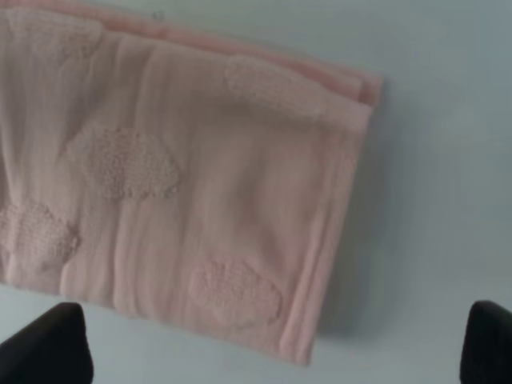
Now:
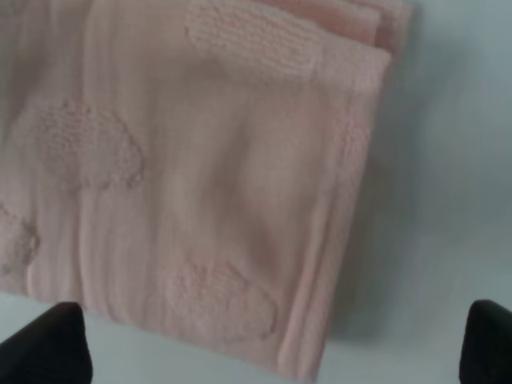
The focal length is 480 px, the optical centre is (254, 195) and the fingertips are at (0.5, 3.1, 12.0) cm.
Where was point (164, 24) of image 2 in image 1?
[209, 73]
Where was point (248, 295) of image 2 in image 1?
[259, 287]
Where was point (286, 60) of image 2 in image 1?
[299, 106]
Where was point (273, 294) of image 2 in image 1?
[279, 286]
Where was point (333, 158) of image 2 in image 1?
[329, 180]
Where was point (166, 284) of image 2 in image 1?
[189, 279]
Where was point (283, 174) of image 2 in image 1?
[290, 191]
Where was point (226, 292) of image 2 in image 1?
[241, 284]
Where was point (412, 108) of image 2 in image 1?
[385, 150]
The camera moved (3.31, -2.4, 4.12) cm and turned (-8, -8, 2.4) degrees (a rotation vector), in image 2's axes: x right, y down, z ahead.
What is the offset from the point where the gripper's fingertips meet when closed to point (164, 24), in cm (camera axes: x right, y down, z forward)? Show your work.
Same point in image 1: (209, 73)
Lens distortion: small
With the camera's turn undone = (209, 73) rotated by (8, 8, -2.4) degrees = (269, 0)
Disparity in x = 269 - 164 = 105 px
Pixels from centre = 269 - 254 = 15 px
Depth = (focal length * move right - pixels from centre * move ahead) / disparity = (480 * 3.31 - 15 * 4.12) / 105 = (1588.8 - 61.8) / 105 = 1527 / 105 = 14.5 cm
Right of the camera = (x - centre x) * depth / focal length = (164 - 254) * 14.5 / 480 = -2.7 cm
Down from the camera = (y - centre y) * depth / focal length = (24 - 195) * 14.5 / 480 = -5.2 cm
From the fingertips = (right, down, depth) - fingertips = (-2.7, -5.2, 14.5) - (0.5, 3.1, 12.0) = (-3.2, -8.3, 2.5) cm
Between the fingers? no
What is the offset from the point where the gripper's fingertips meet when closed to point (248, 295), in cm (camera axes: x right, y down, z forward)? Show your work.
Same point in image 1: (259, 287)
Lens distortion: small
With the camera's turn undone = (259, 287) rotated by (8, 8, -2.4) degrees = (328, 218)
Disparity in x = 328 - 248 = 80 px
Pixels from centre = 328 - 254 = 74 px
Depth = (focal length * move right - pixels from centre * move ahead) / disparity = (480 * 3.31 - 74 * 4.12) / 80 = (1588.8 - 304.88) / 80 = 1283.92 / 80 = 16.0 cm
Right of the camera = (x - centre x) * depth / focal length = (248 - 254) * 16.0 / 480 = -0.2 cm
Down from the camera = (y - centre y) * depth / focal length = (295 - 195) * 16.0 / 480 = 3.3 cm
From the fingertips = (right, down, depth) - fingertips = (-0.2, 3.3, 16.0) - (0.5, 3.1, 12.0) = (-0.7, 0.2, 4.0) cm
Between the fingers? no
